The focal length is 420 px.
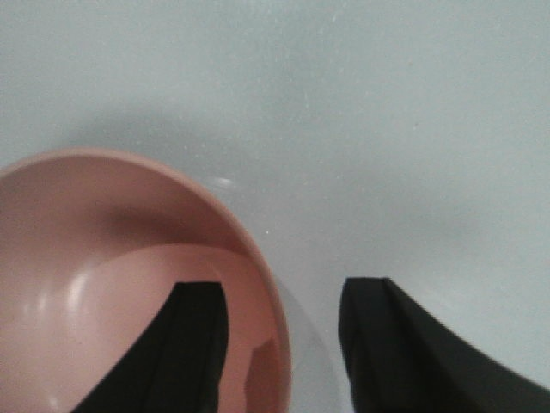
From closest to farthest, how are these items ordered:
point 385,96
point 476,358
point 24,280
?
point 476,358 → point 24,280 → point 385,96

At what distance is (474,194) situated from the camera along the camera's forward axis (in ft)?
0.593

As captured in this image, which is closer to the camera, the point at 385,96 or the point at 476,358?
the point at 476,358

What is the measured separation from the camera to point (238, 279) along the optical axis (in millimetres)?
178

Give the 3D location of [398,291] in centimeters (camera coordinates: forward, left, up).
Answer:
(10.2, -3.0, -2.3)

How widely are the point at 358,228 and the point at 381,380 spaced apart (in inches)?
4.43

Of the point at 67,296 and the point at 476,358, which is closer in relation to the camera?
the point at 476,358

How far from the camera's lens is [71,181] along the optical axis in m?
0.155

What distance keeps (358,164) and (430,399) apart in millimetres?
125

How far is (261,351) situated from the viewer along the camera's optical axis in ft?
0.575

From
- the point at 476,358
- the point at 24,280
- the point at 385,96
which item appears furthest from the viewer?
the point at 385,96

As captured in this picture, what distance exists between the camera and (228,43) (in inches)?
7.70

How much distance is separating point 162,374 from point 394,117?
0.148 meters

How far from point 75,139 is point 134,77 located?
0.041 metres

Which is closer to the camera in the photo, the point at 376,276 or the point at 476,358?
the point at 476,358

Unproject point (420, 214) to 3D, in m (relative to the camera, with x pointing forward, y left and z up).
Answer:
(0.183, -0.064, -0.008)

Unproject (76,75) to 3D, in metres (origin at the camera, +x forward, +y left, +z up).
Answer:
(0.205, 0.094, 0.058)

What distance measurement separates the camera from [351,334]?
0.329 ft

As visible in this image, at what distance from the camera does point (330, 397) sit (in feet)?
0.609

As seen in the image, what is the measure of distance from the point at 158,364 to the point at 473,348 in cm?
5.8

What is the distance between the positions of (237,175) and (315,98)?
4.9 cm

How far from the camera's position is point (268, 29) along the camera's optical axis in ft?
0.637

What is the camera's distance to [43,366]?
0.585 ft
